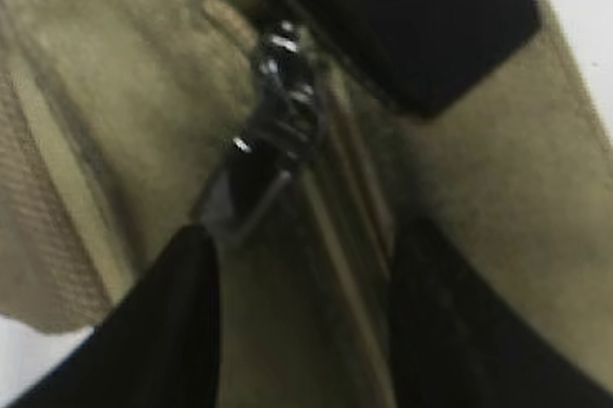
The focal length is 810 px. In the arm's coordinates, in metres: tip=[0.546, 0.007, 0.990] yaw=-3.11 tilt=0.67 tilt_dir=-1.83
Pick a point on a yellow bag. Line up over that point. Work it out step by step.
Yellow bag: at (101, 103)
Spot straight below the gripper: (287, 293)
Error right in the picture ≈ -0.032 m
Error up in the picture ≈ 0.031 m
Picture right, in the arm's axes = (cos(yaw), sin(yaw)) = (cos(-3.11), sin(-3.11)) = (-1.000, -0.032)
Picture up, in the arm's axes = (-sin(yaw), cos(yaw)) = (0.032, -1.000)
Move = error right · picture right + error up · picture up = -0.032 · (-1.000, -0.032) + 0.031 · (0.032, -1.000) = (0.033, -0.030) m
New position = tip + move = (0.546, 0.007) + (0.033, -0.030) = (0.579, -0.023) m
Length of the move = √(0.033² + (-0.030)²) = 0.045 m
Lined up to begin with (within 0.02 m)? 0.045 ≥ 0.02, so no
